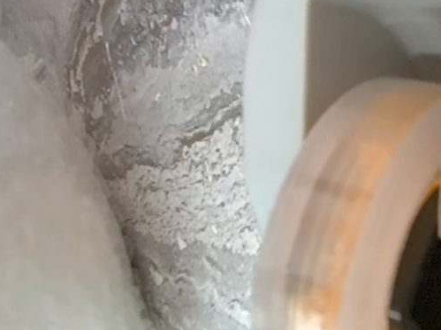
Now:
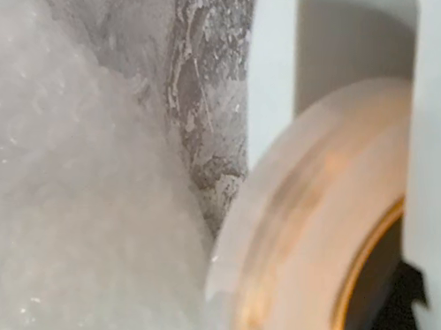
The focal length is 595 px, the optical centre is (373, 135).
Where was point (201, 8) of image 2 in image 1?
out of view
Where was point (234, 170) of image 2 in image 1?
[151, 160]
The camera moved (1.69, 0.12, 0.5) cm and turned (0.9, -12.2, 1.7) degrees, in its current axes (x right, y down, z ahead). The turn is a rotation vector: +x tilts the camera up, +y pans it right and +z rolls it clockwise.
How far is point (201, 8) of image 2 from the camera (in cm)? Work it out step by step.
Match in image 1: out of view, so can't triangulate
Depth by eye ~ 20.9 cm
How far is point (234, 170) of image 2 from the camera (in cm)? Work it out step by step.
Match in image 1: (151, 160)
Lens distortion: small
With the camera's turn undone = (151, 160) rotated by (-0.9, 12.2, -1.7) degrees = (287, 172)
Parallax in x = 287 - 234 = 53 px
Pixels from centre = 287 - 373 = -86 px
Depth = (focal length * move right - pixels from centre * move ahead) / parallax = (595 * 1.69 - (-86) * 0.5) / 53 = (1005.55 - (-43)) / 53 = 1048.55 / 53 = 19.8 cm
